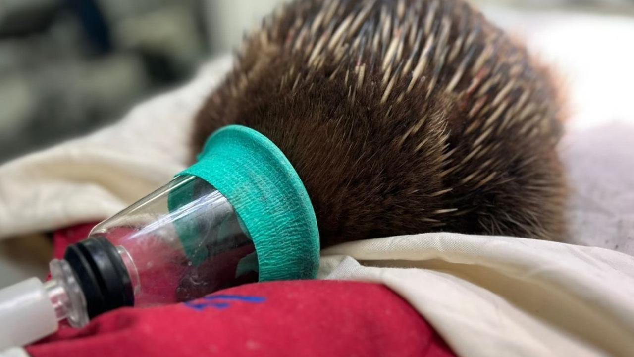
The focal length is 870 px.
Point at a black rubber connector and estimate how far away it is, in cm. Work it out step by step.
Pixel: (100, 275)
Edge pixels: (81, 241), (117, 307)
Span in pixels = √((117 − 81)² + (307 − 241)²) = 75 px
Actual span ≈ 2.7 cm
Depth = focal length × actual span / span in pixels = 870 × 2.7 / 75 = 31.3 cm
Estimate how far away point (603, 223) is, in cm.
44.2
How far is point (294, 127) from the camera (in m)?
0.357
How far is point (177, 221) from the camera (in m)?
0.334
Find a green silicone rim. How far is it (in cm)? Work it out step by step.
Pixel: (263, 200)
Edge pixels: (220, 129), (311, 277)
Span in pixels = √((311 − 220)² + (277 − 129)²) = 174 px
Actual span ≈ 6.9 cm
Depth = focal length × actual span / span in pixels = 870 × 6.9 / 174 = 34.5 cm
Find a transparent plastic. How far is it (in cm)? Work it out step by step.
Pixel: (181, 243)
Edge pixels: (89, 235), (254, 250)
Span in pixels = √((254 − 89)² + (250 − 235)²) = 166 px
Actual span ≈ 6.4 cm
Depth = focal length × actual span / span in pixels = 870 × 6.4 / 166 = 33.5 cm
